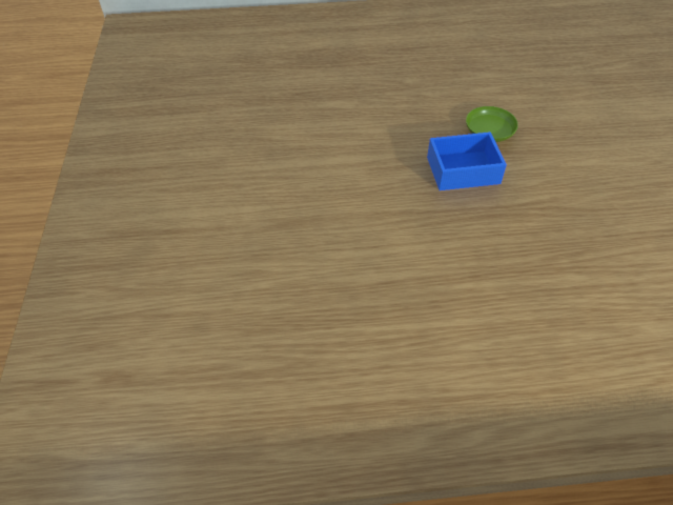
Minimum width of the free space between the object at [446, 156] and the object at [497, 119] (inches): 0.5
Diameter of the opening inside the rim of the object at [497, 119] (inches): 2.9
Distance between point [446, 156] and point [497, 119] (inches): 4.8
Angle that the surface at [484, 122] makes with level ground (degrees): 0
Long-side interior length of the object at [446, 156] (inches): 3.1
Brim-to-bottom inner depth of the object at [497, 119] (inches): 0.4
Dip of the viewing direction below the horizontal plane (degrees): 51
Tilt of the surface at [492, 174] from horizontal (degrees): 90
